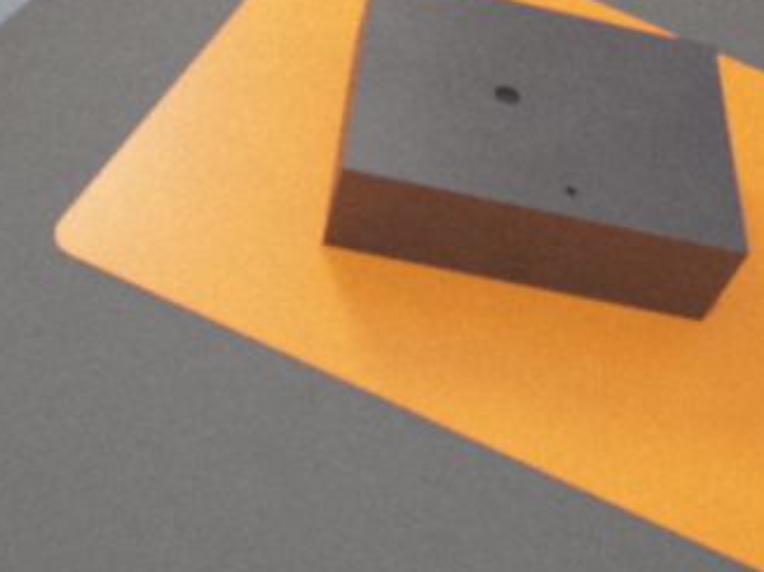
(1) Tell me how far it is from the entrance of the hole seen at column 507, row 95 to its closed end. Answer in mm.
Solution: 4
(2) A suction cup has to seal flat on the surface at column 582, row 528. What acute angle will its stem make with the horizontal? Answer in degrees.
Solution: 90
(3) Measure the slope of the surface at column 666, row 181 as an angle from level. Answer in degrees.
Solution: 0
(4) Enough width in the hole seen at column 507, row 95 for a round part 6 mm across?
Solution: yes
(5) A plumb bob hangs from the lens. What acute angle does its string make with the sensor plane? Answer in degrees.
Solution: 51
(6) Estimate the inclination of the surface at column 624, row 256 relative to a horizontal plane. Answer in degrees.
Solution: 90
